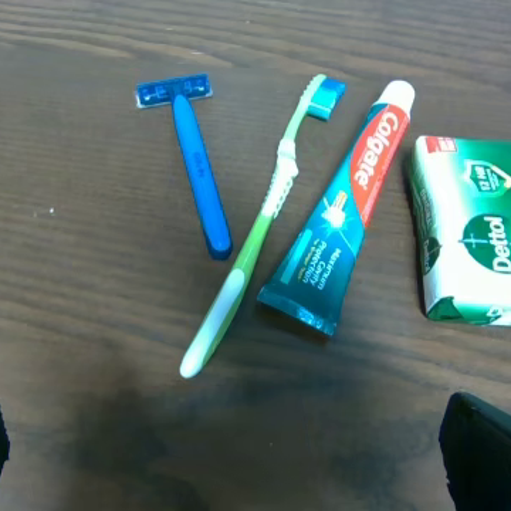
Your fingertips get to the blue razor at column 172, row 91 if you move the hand 0.021 m left, 0.042 m up and 0.197 m forward.
